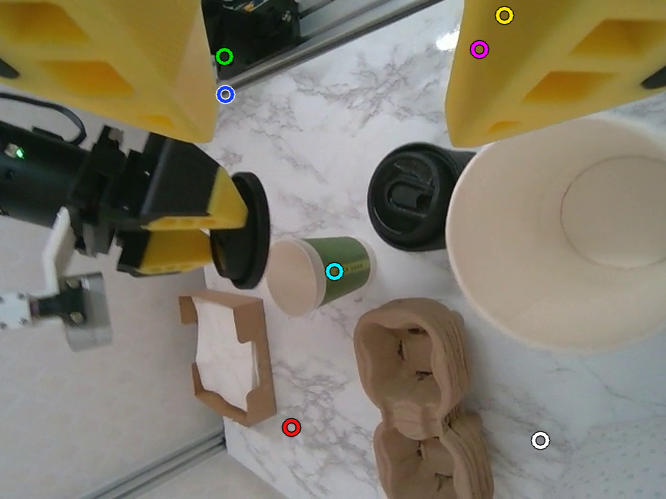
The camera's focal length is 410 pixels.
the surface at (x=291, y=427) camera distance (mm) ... 679
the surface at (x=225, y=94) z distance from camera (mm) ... 661
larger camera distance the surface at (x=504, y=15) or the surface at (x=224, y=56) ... surface at (x=224, y=56)
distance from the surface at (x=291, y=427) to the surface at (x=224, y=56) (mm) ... 593
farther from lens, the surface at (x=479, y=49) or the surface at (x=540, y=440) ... surface at (x=540, y=440)
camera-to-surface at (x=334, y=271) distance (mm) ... 429
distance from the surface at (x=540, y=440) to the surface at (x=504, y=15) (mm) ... 416
